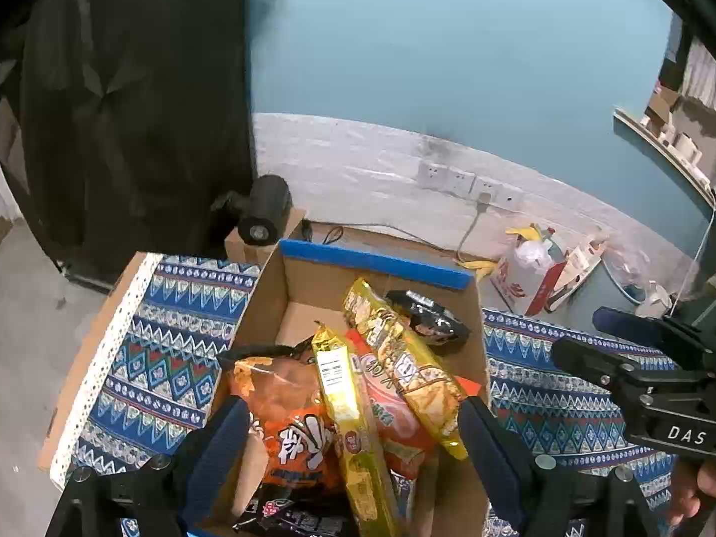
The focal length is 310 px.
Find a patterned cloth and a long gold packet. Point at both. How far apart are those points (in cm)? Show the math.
Patterned cloth: pixel (155, 392), depth ≈ 32.3 cm
Long gold packet: pixel (366, 475), depth ≈ 22.2 cm
Offset across the image ≈ 26.4 cm
Depth offset = 32.3 − 22.2 = 10.1 cm
Distance = √(offset across the image² + depth offset²) = √(26.4² + 10.1²) = 28.3 cm
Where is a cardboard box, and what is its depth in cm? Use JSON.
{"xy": [305, 279], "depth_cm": 37.3}
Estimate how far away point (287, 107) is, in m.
0.700
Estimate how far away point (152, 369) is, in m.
0.339
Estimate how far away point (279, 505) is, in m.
0.198
